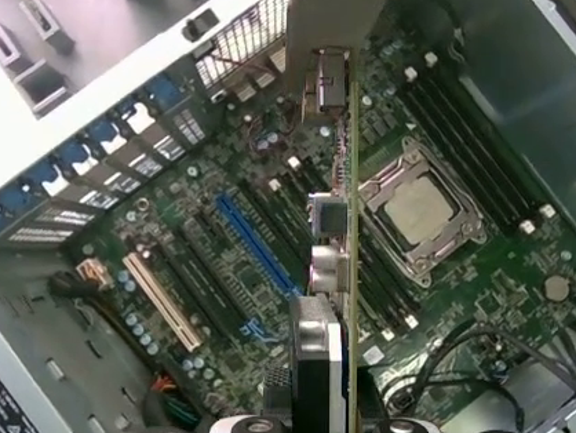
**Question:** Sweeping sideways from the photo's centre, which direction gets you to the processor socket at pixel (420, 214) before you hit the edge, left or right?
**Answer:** right

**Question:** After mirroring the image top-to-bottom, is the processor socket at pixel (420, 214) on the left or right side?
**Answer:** right

